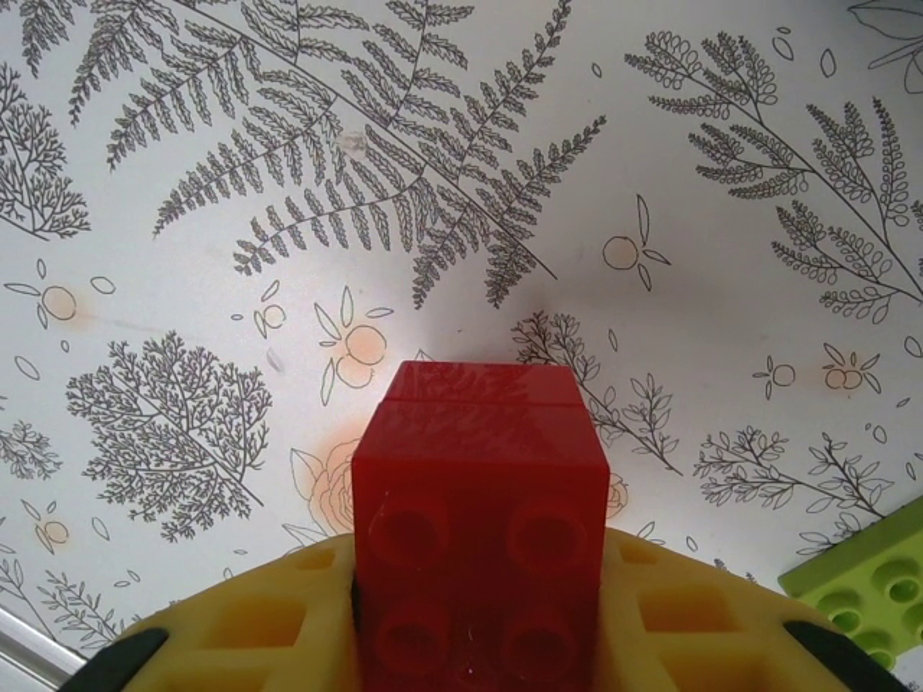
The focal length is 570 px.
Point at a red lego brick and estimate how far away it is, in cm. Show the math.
Location: (463, 382)
Edges: (395, 380), (578, 386)
Size in pixels = √((578 − 395)² + (386 − 380)²) = 183 px
Actual size ≈ 3.3 cm
Depth = focal length × actual size ÷ size in pixels = 570 × 3.3 ÷ 183 = 10.3 cm
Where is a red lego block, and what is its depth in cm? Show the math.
Location: (479, 498)
Edges: (356, 527), (603, 527)
Size in pixels = 603 − 356 = 247 px
Actual size ≈ 3.4 cm
Depth = focal length × actual size ÷ size in pixels = 570 × 3.4 ÷ 247 = 7.8 cm
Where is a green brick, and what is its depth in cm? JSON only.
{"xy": [863, 583], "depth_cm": 14.5}
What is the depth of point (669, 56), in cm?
12.1
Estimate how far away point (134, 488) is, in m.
0.16
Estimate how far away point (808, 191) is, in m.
0.13
